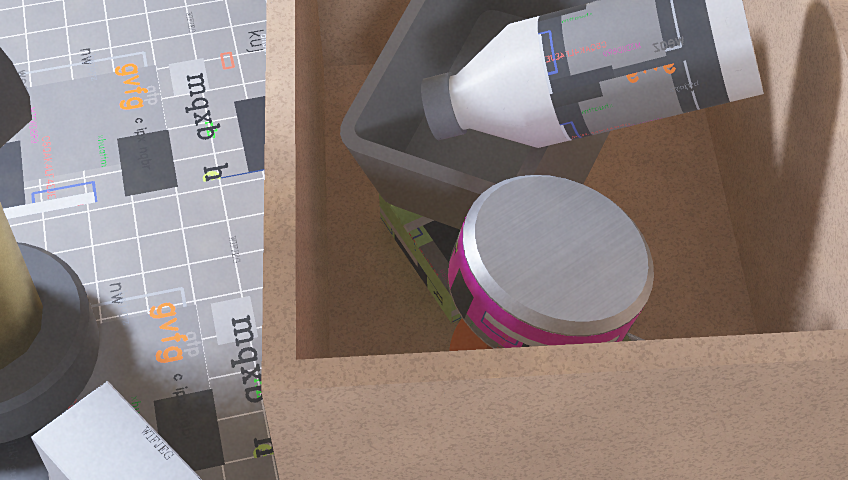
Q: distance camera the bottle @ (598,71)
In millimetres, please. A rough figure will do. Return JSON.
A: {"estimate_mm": 620}
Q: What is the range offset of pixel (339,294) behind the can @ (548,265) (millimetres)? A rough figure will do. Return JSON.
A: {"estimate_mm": 204}
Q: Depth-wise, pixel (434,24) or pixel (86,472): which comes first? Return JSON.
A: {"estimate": "pixel (86,472)"}
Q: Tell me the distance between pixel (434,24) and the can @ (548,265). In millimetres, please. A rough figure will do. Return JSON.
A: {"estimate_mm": 207}
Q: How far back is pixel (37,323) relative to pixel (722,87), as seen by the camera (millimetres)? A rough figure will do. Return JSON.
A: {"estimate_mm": 124}
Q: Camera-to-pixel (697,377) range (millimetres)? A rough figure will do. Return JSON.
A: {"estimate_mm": 518}
